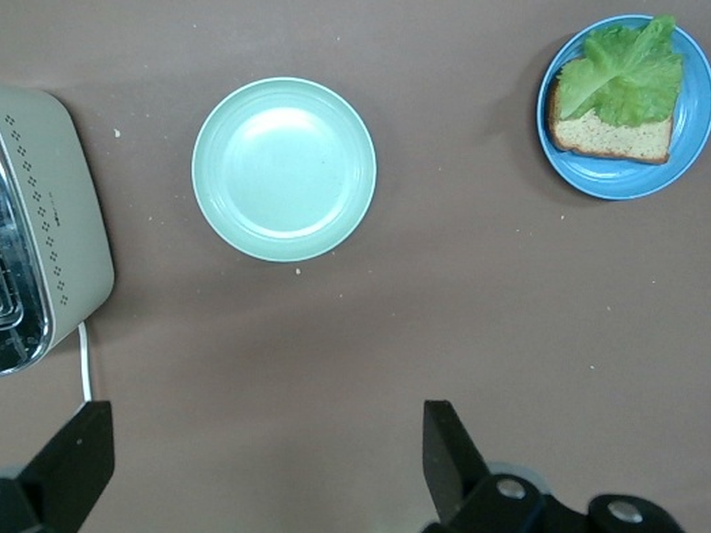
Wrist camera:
need width of the mint green plate at (x=286, y=151)

About 19.8 cm, judging by the image.

The blue plate at (x=602, y=178) is how far from the mint green plate at (x=286, y=151)?

~35.7 cm

